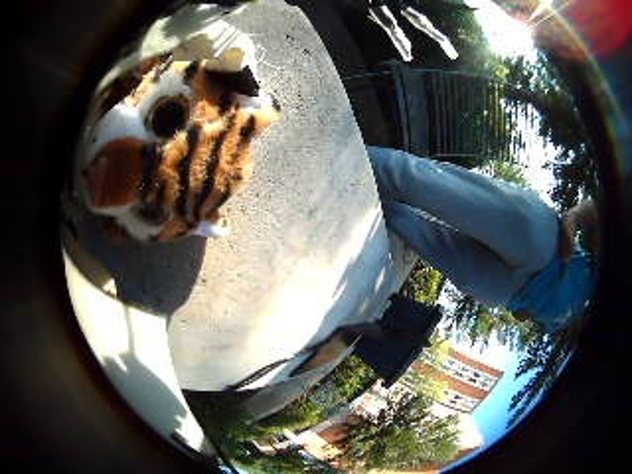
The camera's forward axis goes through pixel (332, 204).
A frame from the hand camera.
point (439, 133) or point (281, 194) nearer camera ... point (281, 194)
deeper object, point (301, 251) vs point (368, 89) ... point (368, 89)
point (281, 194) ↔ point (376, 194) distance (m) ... 0.190
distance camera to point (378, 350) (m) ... 0.585
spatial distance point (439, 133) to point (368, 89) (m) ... 0.534
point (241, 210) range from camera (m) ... 0.115
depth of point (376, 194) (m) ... 0.271
